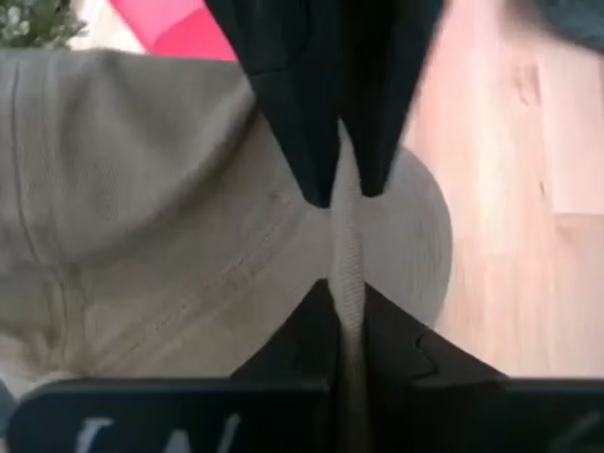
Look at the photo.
[request] What distance is the beige hat at (x=345, y=258) from the camera at?
A. 8.9 cm B. 4.1 cm C. 19.6 cm
[reply] A
[request] depth from camera for the spot at pixel (x=350, y=286)
A. 3.9 cm B. 8.7 cm
[reply] B
[request] Taking depth into account, what's the distance between the spot at pixel (x=350, y=286) and the beige hat at (x=345, y=258)?
[reply] 0.6 cm.
[request] Tell me how far it is between the spot at pixel (x=590, y=201) and the spot at pixel (x=602, y=277).
A. 15.4 cm B. 9.0 cm C. 5.3 cm D. 26.3 cm
[reply] C
[request] How far is the spot at pixel (x=498, y=291) to the spot at pixel (x=321, y=61)?
A. 92.2 cm B. 36.6 cm C. 23.1 cm D. 58.1 cm
[reply] C
[request] At what distance from the camera does the spot at pixel (x=498, y=291) appear?
A. 52.9 cm B. 26.0 cm
[reply] B
[request] Is the spot at pixel (x=602, y=277) in excess of 10 cm from the lens?
A. Yes B. No
[reply] A
[request] Am I right that the spot at pixel (x=321, y=61) is closer to the camera than the spot at pixel (x=590, y=201), or not?
A. Yes B. No
[reply] A
